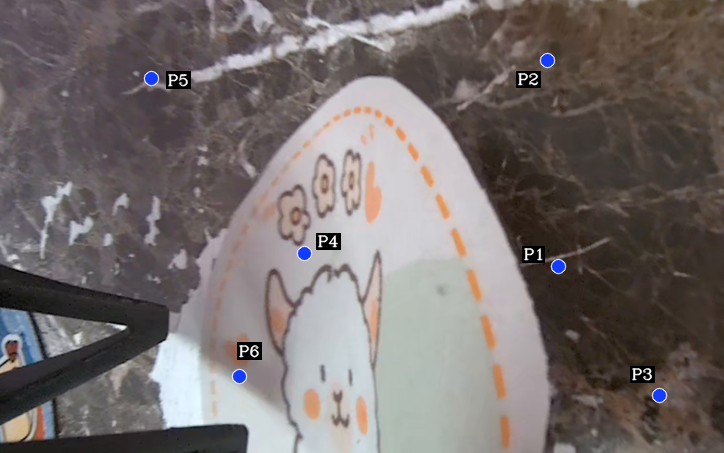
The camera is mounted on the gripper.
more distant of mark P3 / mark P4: mark P4
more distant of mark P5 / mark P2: mark P5
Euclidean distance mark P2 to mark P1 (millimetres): 55
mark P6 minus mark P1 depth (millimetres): 64
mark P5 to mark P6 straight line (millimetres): 130
